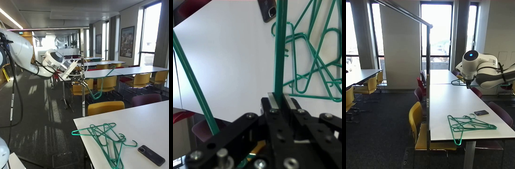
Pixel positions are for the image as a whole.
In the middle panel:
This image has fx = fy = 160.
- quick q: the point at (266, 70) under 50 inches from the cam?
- Yes.
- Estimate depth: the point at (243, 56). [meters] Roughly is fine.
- Roughly 0.82 meters.
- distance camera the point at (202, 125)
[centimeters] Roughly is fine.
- Roughly 133 centimeters.
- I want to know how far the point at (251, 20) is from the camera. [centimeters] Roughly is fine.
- About 75 centimeters.
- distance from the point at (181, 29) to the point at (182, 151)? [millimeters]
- Roughly 2757 millimeters in a straight line.
